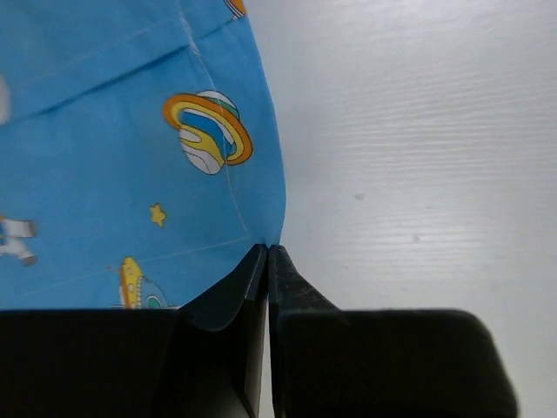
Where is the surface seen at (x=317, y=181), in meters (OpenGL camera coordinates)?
(0.019, 0.016, -0.175)

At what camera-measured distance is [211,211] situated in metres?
0.181

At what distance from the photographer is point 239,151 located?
6.62 inches

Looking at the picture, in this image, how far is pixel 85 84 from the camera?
164 mm

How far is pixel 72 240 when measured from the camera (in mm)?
199

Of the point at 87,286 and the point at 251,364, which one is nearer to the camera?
the point at 251,364

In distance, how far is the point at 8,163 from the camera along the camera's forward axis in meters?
0.185

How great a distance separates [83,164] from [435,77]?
180 millimetres

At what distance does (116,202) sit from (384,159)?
144mm

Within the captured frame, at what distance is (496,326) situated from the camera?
196mm

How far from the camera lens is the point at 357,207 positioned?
0.178m

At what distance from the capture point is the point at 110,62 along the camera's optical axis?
15.9cm

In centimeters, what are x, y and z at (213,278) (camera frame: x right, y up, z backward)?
(-3.9, -3.7, -19.5)

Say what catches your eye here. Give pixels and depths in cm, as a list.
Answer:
- blue space-print mat [130,157]: 17.5 cm

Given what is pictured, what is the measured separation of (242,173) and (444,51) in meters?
0.107

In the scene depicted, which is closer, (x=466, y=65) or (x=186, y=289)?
(x=466, y=65)

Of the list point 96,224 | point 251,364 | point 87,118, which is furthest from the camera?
point 96,224

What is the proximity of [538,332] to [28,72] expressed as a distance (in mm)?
308
